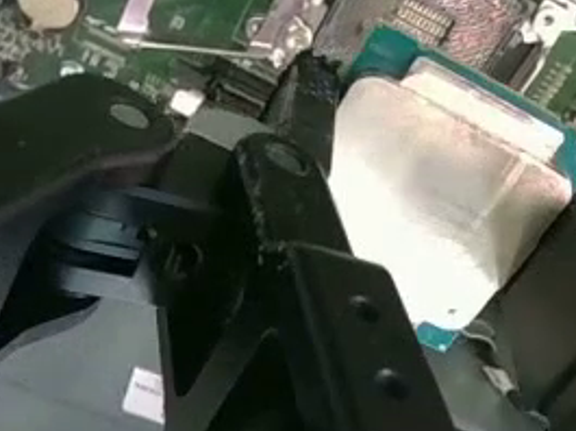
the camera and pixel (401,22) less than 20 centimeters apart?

nope

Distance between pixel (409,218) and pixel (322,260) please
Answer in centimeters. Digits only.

5.8

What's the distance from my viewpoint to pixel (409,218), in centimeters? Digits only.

14.5

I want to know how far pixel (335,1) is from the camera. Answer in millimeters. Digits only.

283

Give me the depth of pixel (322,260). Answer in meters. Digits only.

0.090

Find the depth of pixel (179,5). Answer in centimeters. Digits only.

29.5

